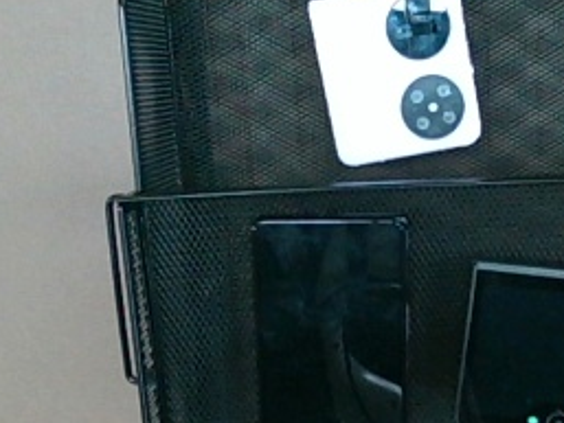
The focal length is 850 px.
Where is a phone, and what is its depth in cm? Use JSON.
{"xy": [330, 275], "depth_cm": 38.7}
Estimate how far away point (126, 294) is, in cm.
39.1
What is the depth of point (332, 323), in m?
0.39
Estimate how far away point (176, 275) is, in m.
0.40
